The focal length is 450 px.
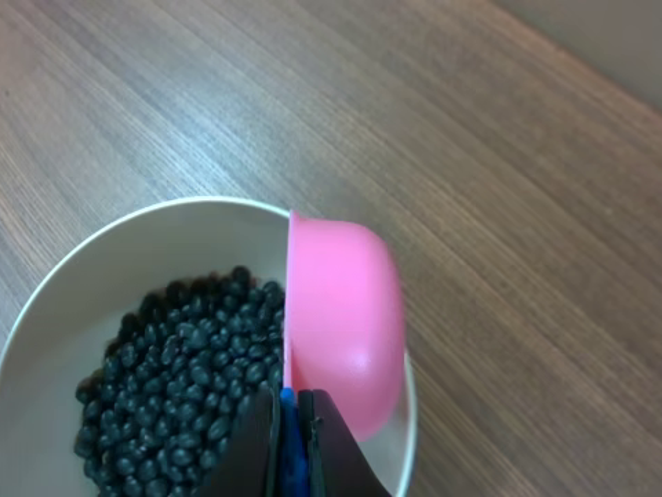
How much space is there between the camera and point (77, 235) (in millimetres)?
298

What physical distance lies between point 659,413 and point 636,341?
1.51 inches

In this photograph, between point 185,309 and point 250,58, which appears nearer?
point 185,309

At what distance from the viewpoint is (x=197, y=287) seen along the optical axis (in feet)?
0.760

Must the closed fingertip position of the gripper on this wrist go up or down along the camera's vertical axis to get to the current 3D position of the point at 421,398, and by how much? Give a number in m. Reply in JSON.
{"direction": "down", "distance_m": 0.051}

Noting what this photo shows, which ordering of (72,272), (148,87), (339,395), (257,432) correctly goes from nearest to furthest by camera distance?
(257,432), (339,395), (72,272), (148,87)

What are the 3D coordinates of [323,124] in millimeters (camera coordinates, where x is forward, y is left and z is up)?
(315, 6, 87)

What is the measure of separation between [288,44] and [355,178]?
4.84 inches

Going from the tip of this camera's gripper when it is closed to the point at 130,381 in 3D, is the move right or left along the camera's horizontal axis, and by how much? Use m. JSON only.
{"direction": "left", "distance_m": 0.089}

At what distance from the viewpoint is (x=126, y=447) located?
0.652ft

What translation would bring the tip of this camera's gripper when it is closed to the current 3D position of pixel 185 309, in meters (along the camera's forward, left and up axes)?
(0.132, 0.068, 0.003)

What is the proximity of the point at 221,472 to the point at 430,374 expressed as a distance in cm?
22.1

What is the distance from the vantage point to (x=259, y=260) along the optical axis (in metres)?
0.225

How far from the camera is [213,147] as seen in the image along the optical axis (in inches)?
12.36

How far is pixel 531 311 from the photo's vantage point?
273 mm

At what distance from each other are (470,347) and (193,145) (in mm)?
228

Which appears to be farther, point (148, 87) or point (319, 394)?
point (148, 87)

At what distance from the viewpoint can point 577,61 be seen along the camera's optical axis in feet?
1.050

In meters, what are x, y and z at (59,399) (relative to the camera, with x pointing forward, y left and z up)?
(0.199, 0.127, -0.071)

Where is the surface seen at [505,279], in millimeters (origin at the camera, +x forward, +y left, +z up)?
(279, -104, -19)

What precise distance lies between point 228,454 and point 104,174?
0.987 ft

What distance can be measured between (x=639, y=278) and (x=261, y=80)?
0.910 ft

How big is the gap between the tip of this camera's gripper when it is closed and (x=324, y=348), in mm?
26

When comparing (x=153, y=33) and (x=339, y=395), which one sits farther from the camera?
(x=153, y=33)

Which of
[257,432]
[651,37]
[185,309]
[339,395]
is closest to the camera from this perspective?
[257,432]

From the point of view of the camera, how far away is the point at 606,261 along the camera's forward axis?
280mm

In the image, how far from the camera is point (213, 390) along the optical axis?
8.29 inches
